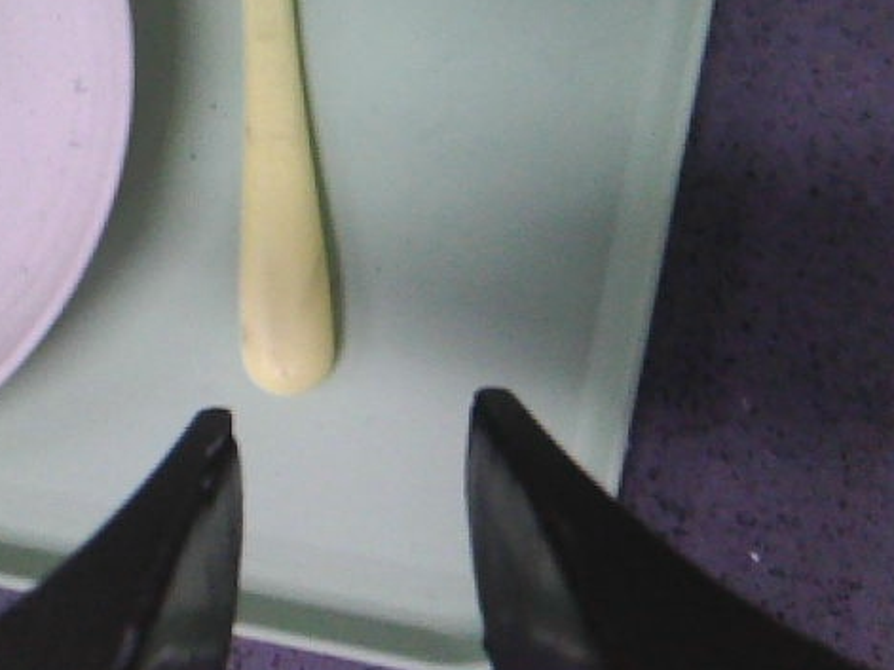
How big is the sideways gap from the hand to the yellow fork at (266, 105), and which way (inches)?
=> 0.9 in left.
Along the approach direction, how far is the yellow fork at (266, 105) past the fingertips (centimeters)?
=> 11.6 cm.
